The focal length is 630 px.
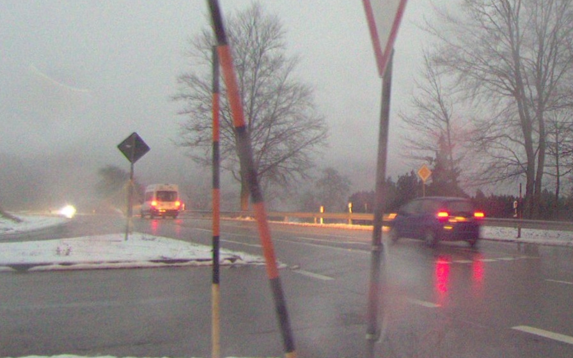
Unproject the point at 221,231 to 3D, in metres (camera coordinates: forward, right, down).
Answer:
(2.73, -0.26, 0.21)

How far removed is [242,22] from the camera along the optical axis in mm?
2649

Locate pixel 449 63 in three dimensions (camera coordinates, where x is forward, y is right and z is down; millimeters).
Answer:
(28638, 7643, -5198)

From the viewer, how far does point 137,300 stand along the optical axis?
8461mm

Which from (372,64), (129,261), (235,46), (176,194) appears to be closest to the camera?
(235,46)

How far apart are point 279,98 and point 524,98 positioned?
21.4 meters

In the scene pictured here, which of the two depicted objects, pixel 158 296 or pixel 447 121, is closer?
pixel 158 296

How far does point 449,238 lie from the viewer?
58.4 feet

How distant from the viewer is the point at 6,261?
464 inches

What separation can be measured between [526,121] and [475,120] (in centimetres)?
281

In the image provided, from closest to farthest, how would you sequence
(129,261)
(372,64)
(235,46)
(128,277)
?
(235,46) → (372,64) → (128,277) → (129,261)

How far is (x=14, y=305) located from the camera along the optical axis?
8.09 meters

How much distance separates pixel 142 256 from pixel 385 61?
966 centimetres

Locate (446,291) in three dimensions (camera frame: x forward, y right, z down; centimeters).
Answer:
(914, 239, 161)

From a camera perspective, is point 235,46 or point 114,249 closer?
point 235,46

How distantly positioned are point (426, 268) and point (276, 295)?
4.41 metres

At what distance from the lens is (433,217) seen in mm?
18375

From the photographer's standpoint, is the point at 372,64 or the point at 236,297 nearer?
the point at 372,64

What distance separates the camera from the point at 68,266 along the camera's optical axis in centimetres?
1212

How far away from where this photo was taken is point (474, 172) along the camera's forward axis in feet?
100

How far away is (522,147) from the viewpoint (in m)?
31.1

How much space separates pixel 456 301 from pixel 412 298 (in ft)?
2.02

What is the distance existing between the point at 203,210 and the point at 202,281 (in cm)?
49
